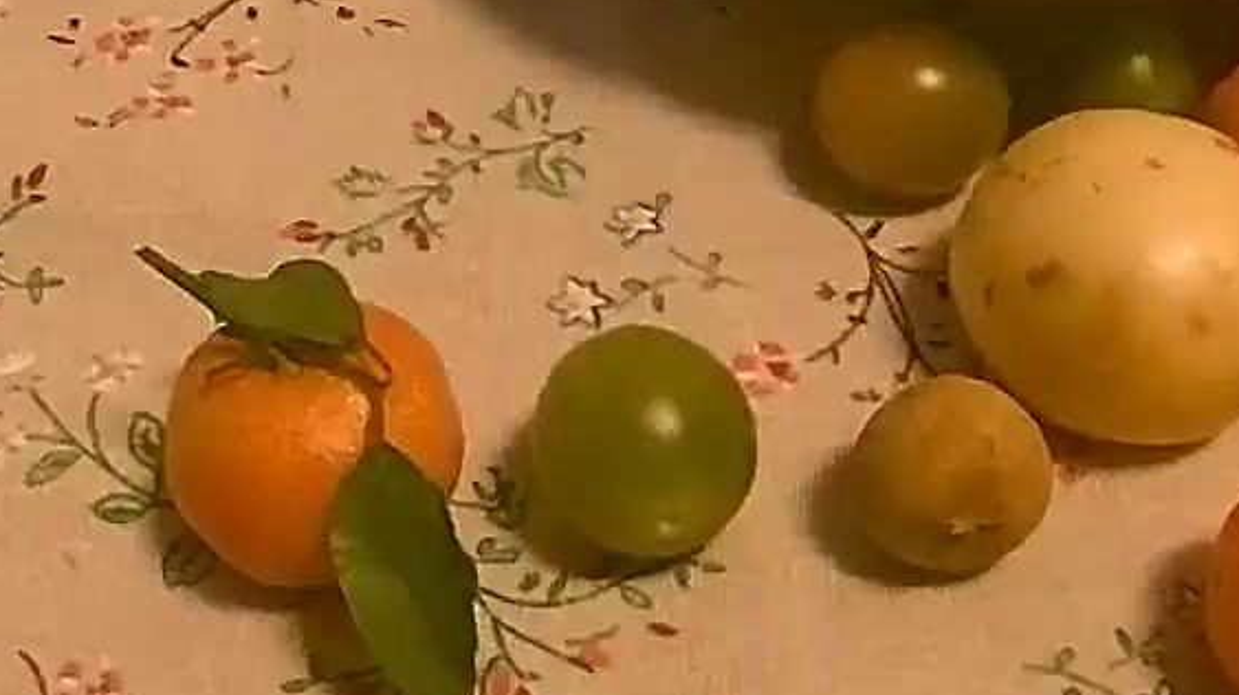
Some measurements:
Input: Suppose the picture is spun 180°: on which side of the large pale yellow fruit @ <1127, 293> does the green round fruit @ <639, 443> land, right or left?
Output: Right.
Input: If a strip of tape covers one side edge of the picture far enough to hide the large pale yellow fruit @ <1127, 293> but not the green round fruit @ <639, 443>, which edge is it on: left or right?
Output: Right.
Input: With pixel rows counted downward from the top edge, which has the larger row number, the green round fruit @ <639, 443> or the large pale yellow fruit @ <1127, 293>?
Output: The green round fruit.
